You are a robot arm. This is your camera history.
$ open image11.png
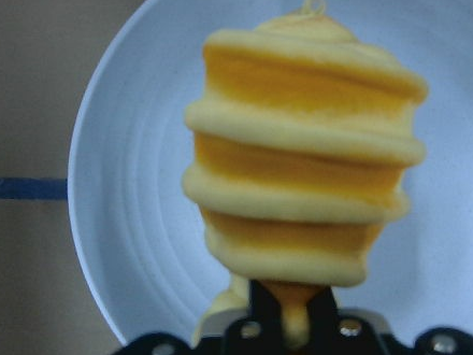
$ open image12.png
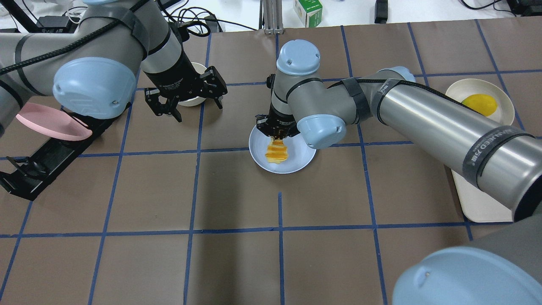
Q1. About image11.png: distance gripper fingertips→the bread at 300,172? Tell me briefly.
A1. Straight-line range from the fingertips to the bread at 300,172: 6.5 centimeters.

